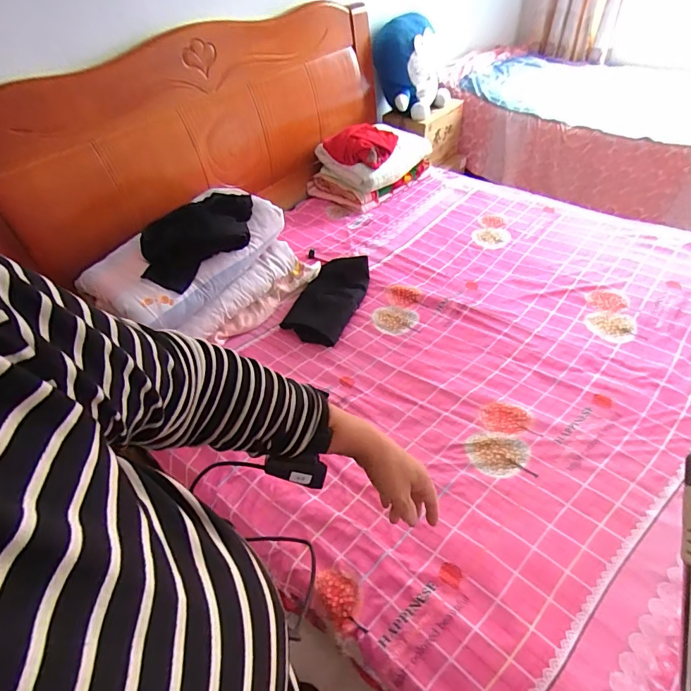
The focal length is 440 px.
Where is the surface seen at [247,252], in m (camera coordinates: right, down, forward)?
(-0.315, -0.297, 1.400)

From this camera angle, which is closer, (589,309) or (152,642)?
(152,642)

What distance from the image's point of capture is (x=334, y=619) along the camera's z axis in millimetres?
889

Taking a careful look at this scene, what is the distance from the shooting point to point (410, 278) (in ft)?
5.427

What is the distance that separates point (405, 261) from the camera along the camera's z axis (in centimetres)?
173.4

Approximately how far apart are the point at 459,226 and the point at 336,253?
561 mm

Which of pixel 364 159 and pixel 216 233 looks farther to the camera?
pixel 364 159

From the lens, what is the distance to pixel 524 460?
1079mm

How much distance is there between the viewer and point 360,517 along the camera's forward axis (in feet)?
3.298

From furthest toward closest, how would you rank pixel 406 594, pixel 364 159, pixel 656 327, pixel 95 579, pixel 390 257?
pixel 364 159 > pixel 390 257 > pixel 656 327 > pixel 406 594 > pixel 95 579

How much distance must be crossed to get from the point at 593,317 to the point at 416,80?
168.3 cm

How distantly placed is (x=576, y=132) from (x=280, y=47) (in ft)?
5.259

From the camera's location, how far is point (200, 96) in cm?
181.3

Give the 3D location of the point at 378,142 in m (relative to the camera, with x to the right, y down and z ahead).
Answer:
(0.153, -0.926, 1.999)

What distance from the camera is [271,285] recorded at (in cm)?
152.7

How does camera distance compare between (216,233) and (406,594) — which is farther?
(216,233)

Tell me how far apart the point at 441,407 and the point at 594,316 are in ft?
2.158

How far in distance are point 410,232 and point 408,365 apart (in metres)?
0.809

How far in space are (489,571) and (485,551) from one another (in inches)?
1.55

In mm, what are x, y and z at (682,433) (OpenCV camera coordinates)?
(853, 224, 1108)

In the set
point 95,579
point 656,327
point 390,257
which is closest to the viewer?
point 95,579

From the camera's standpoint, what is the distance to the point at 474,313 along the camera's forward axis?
4.831 feet

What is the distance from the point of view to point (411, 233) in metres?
1.921
